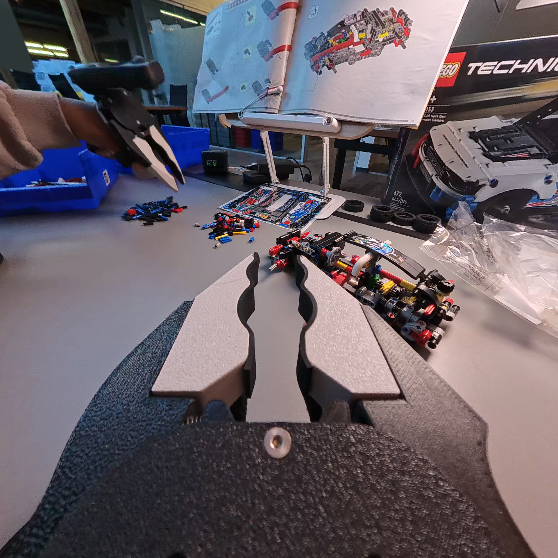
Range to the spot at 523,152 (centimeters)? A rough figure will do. Depth: 34 centimeters.
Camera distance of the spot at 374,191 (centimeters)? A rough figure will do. It's 287 centimeters away.
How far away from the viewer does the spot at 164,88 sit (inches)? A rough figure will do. Looks like 181 inches.
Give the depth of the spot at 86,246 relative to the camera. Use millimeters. About 366 millimeters from the camera.
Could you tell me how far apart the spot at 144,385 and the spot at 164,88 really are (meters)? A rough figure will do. I'd say 6.29 meters.
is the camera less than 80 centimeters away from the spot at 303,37 yes
